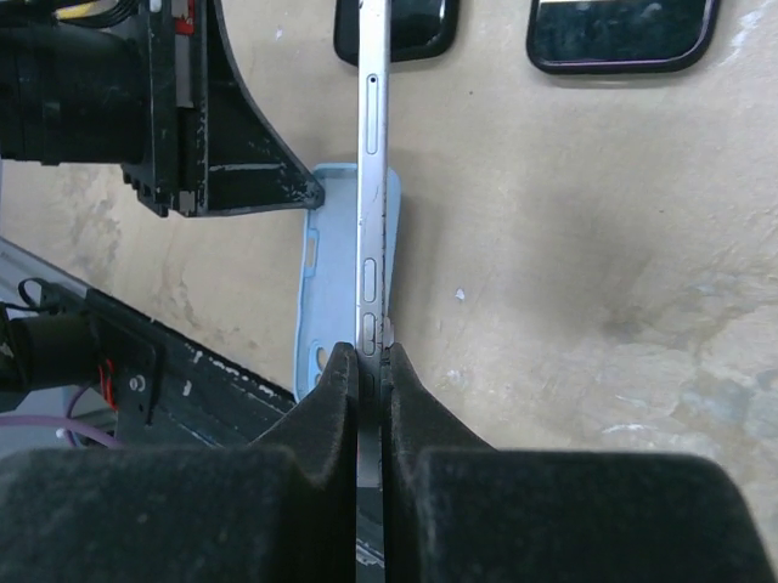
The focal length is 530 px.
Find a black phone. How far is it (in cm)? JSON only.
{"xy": [597, 37], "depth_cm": 22.3}
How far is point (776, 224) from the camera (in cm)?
20.0
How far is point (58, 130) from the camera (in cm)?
21.3
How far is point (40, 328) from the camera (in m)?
0.42
